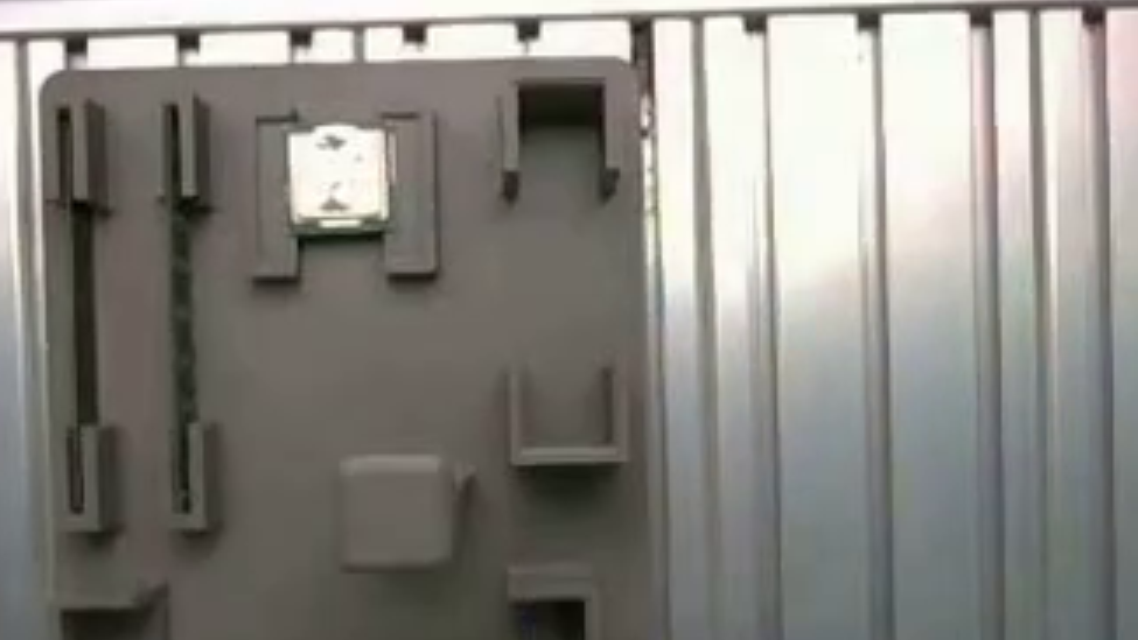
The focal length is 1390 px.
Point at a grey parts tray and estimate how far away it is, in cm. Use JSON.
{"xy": [344, 288], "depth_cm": 47.9}
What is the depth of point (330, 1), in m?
0.484
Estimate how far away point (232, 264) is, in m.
0.478
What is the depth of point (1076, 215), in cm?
48.8
